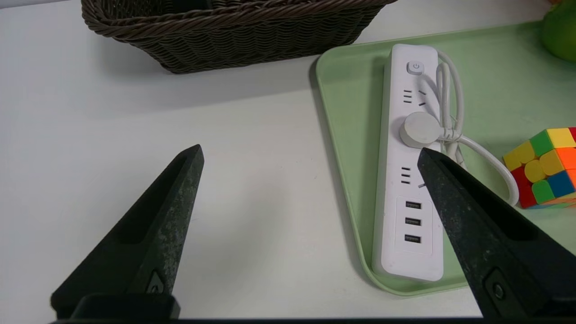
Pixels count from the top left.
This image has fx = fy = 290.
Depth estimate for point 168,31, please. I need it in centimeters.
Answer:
The camera is 24.4 cm from point 168,31.
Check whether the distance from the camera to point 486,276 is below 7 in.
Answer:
yes
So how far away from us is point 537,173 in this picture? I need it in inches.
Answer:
I'd say 9.7 in.
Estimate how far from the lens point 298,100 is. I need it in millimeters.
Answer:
Point 298,100 sits about 327 mm away.
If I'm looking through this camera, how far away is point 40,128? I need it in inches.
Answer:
Around 12.7 in.
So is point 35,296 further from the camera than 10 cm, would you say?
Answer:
yes
